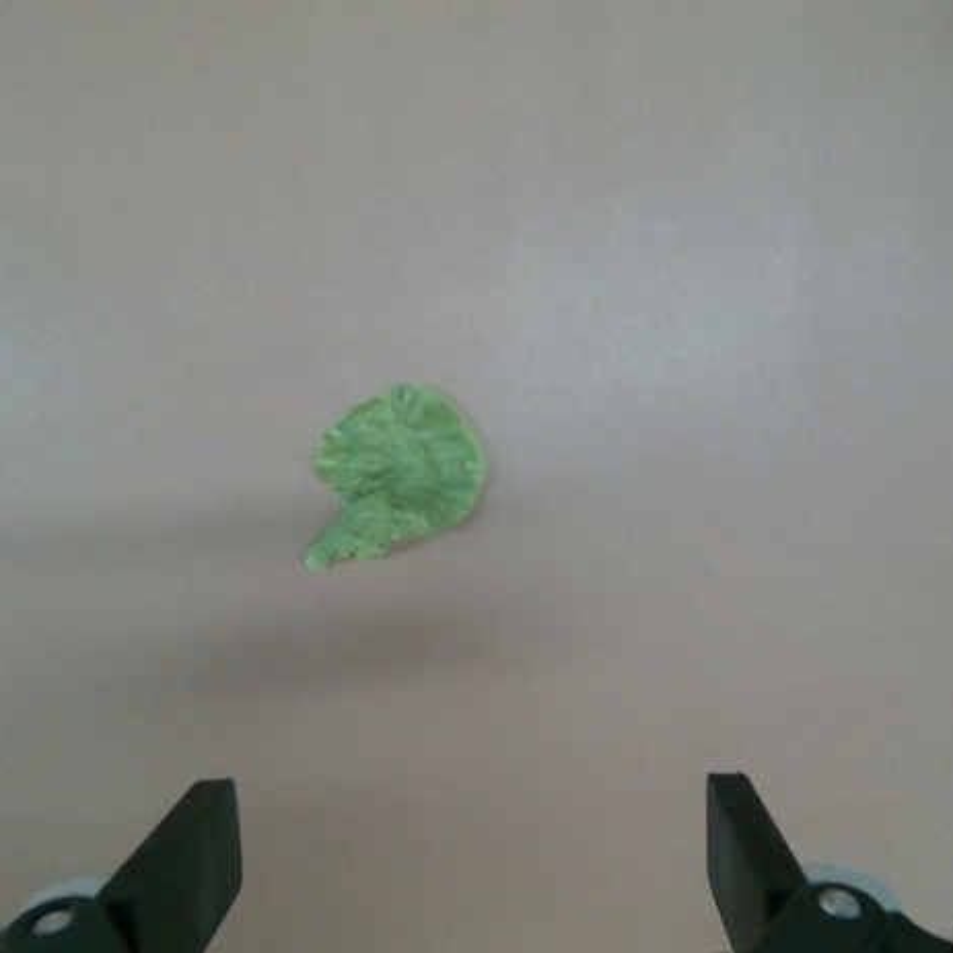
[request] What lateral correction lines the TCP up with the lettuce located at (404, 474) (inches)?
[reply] 3 in left
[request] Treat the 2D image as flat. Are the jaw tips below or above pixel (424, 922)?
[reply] above
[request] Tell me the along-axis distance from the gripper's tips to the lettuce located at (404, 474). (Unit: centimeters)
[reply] 39 cm
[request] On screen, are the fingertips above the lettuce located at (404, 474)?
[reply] no
